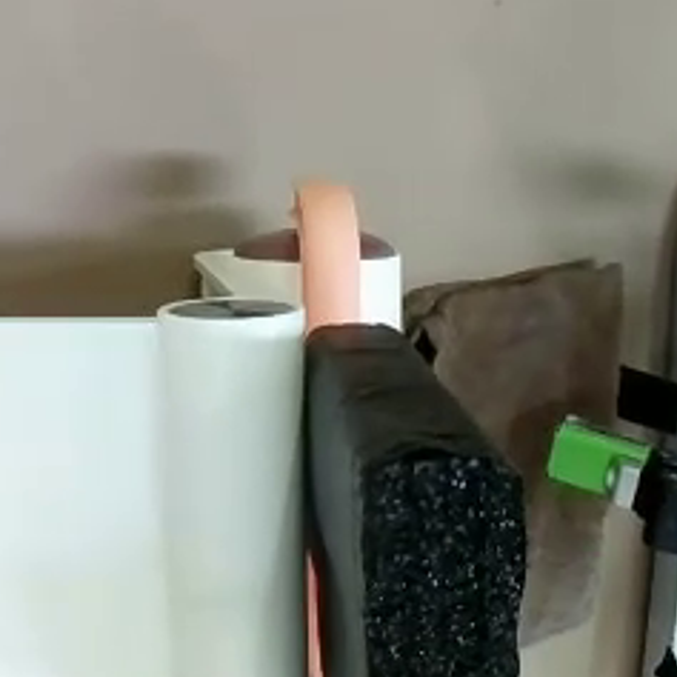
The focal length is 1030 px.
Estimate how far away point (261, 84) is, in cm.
27.9
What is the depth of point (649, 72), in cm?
46.1
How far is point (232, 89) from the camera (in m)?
0.272
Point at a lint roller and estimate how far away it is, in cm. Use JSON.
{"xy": [235, 572], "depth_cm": 18.0}
